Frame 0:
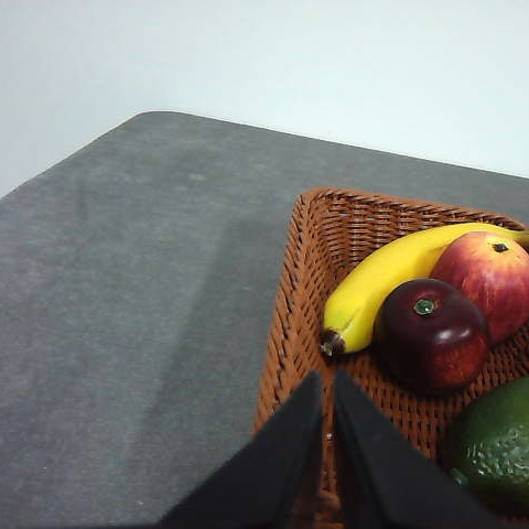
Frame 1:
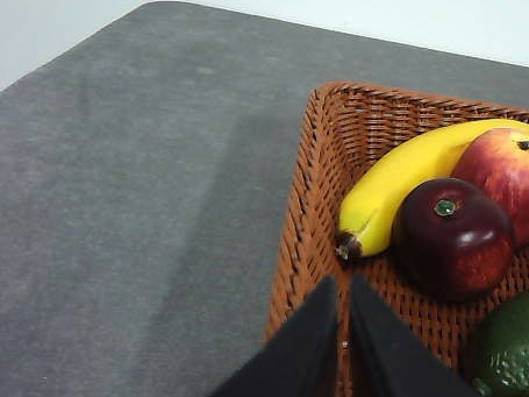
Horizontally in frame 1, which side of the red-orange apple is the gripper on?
left
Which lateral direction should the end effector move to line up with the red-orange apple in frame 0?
right
